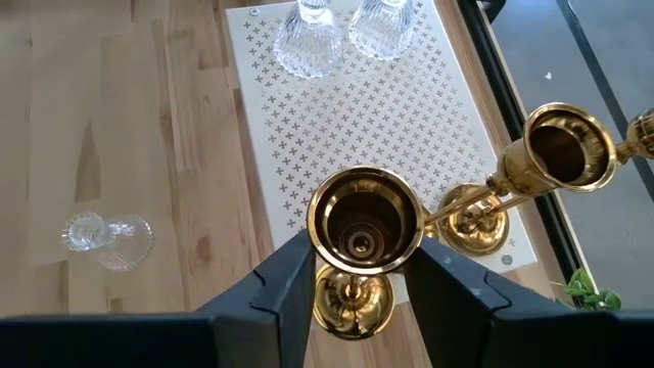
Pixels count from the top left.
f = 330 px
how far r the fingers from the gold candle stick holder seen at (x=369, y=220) About 0.9 centimeters.
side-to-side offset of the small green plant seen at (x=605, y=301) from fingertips Roughly 28.7 centimeters right for the small green plant seen at (x=605, y=301).
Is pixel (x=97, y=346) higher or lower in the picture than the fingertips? In the picture, pixel (x=97, y=346) appears lower than the fingertips.
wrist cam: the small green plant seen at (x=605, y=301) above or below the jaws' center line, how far You need 19.0 centimeters down.
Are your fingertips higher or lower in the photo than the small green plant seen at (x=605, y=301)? The fingertips are higher in the photo.
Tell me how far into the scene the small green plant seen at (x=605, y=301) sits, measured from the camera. Approximately 35.8 centimeters.
